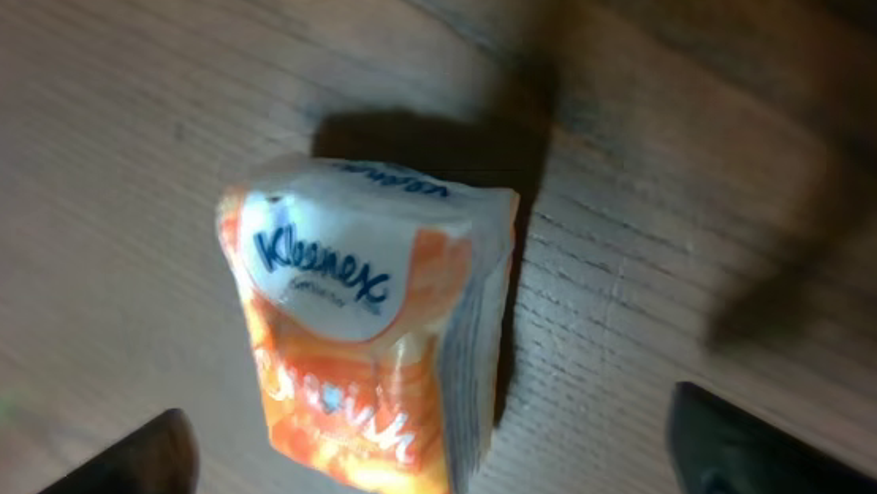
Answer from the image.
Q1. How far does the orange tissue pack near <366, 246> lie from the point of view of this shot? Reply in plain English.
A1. Roughly 91 mm.

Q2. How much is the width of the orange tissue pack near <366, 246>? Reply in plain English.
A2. Probably around 55 mm.

